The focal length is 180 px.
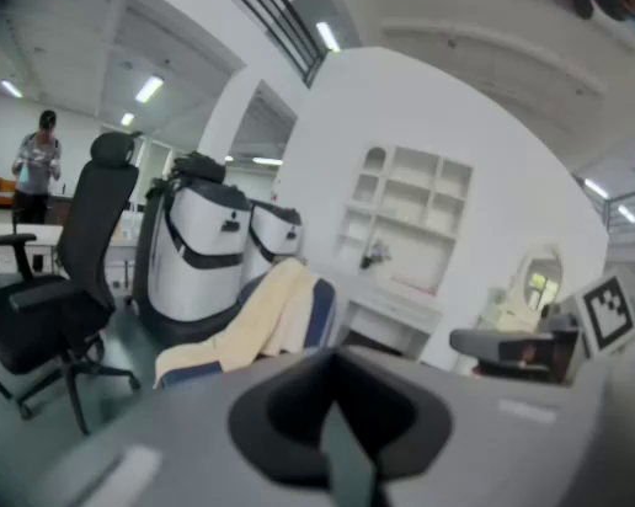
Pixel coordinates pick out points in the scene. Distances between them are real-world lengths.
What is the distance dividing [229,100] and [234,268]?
5.177 ft

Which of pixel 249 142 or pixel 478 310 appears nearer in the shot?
pixel 478 310

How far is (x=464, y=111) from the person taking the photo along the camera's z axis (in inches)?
50.87

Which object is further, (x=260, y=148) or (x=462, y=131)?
(x=260, y=148)

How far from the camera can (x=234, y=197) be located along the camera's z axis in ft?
3.526

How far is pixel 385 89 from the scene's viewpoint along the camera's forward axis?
5.410 ft

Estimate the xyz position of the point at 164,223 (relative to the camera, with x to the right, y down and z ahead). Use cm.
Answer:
(-87.9, -17.4, 90.1)

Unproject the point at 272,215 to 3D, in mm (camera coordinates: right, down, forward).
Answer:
(-377, -314, 1521)

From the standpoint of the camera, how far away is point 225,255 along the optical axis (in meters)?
1.123

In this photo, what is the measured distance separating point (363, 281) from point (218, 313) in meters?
1.020

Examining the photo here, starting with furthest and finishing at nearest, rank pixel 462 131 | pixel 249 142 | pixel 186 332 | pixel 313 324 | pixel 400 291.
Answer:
pixel 249 142 → pixel 462 131 → pixel 400 291 → pixel 186 332 → pixel 313 324

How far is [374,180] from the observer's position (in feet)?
5.110

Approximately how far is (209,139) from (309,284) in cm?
172.6

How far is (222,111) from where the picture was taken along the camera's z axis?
1.414 metres

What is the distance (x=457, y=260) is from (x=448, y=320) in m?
0.548

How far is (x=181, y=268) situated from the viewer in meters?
0.912

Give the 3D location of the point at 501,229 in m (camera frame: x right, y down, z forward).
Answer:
(1.597, -0.220, 1.180)

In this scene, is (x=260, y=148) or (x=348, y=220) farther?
(x=260, y=148)

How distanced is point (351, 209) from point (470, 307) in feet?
4.574

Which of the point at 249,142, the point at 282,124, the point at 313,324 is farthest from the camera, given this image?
the point at 249,142

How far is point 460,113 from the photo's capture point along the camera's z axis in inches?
51.62

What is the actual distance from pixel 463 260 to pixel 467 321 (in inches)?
21.94

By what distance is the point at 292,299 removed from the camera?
0.661m
